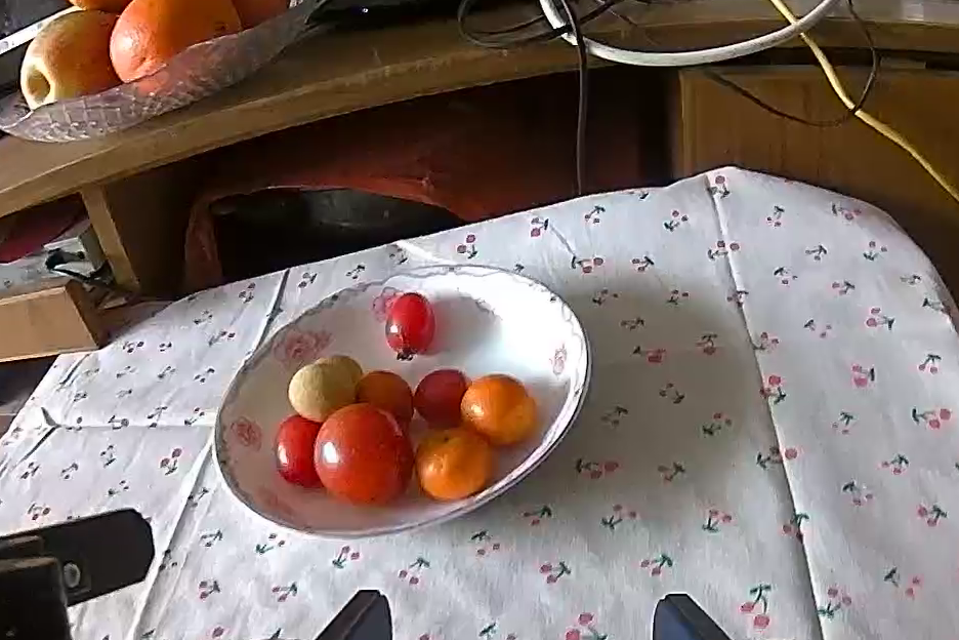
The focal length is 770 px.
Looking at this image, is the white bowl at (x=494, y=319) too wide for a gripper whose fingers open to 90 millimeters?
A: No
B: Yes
B: Yes

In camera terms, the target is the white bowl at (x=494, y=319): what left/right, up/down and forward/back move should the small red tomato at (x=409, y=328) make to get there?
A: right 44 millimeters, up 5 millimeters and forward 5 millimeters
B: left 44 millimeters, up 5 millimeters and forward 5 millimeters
A: right 44 millimeters, up 5 millimeters and forward 5 millimeters

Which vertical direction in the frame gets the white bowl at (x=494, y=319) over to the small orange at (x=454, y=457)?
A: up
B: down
B: down

